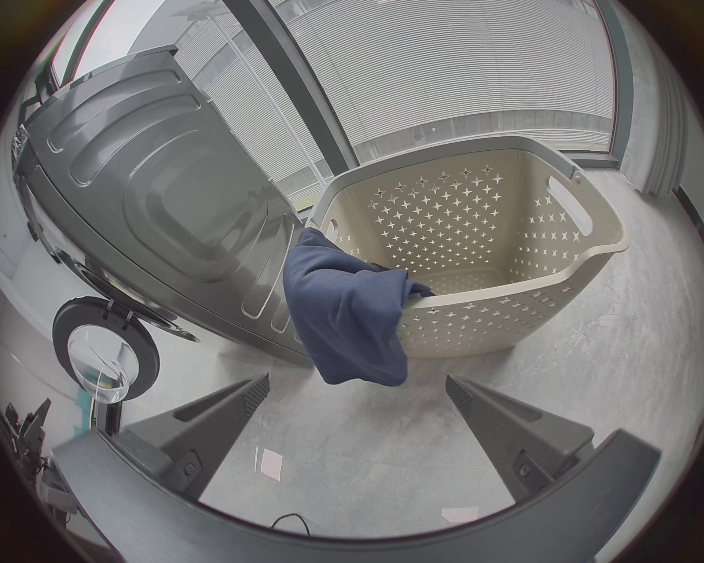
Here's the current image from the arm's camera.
further back: the spot at pixel (277, 246) or the spot at pixel (238, 412): The spot at pixel (277, 246).
line length the spot at pixel (238, 412) to the spot at pixel (268, 237): 413 mm.
nearest pick (the spot at pixel (327, 439), the spot at pixel (259, 139)): The spot at pixel (327, 439).
the spot at pixel (327, 439) to the spot at pixel (392, 418) straight line: 180 mm.
